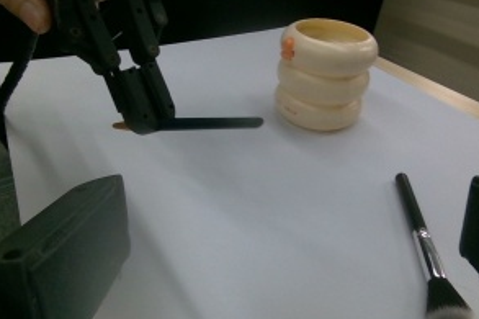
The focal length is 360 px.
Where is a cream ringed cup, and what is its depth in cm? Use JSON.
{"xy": [326, 71], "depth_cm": 34.9}
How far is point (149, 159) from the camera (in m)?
0.337
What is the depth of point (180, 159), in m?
0.340
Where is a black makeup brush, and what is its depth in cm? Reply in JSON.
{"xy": [422, 246], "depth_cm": 26.4}
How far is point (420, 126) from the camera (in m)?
0.424
